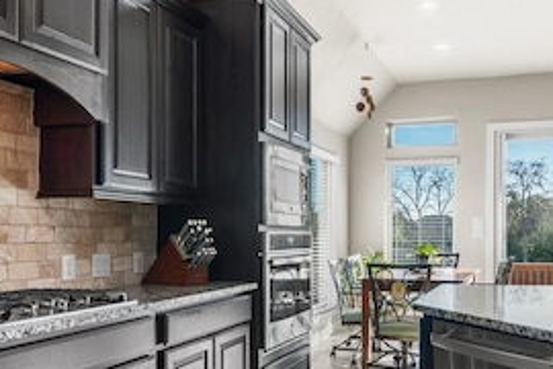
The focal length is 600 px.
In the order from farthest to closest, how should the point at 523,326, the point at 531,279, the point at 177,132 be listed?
the point at 531,279 > the point at 177,132 > the point at 523,326

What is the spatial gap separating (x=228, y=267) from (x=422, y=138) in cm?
416

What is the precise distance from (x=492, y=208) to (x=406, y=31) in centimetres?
237

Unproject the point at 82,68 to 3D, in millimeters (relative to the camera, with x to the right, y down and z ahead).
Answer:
(-716, -433, 2506)

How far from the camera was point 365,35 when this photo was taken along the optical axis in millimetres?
5473

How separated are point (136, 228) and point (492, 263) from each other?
14.5ft

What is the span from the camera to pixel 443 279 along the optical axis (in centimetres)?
459

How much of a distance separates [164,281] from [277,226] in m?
0.70

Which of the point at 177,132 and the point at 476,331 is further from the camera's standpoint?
the point at 177,132

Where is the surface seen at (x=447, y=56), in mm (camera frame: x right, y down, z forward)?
(1755, -1295, 5975)

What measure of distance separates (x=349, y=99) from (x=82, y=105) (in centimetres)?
427

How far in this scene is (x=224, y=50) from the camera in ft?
11.7

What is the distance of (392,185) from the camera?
7.05 meters

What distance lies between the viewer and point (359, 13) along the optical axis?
16.3ft

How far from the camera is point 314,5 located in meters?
4.67

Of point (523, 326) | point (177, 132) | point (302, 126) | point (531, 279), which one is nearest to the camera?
point (523, 326)

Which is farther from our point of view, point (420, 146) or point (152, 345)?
point (420, 146)

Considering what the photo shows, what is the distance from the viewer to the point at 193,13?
353cm

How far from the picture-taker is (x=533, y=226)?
6.38 meters

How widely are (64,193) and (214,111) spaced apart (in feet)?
3.40

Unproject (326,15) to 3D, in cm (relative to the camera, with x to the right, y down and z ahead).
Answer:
(43, -134, 490)

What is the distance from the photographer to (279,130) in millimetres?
3631

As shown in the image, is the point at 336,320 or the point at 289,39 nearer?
the point at 289,39
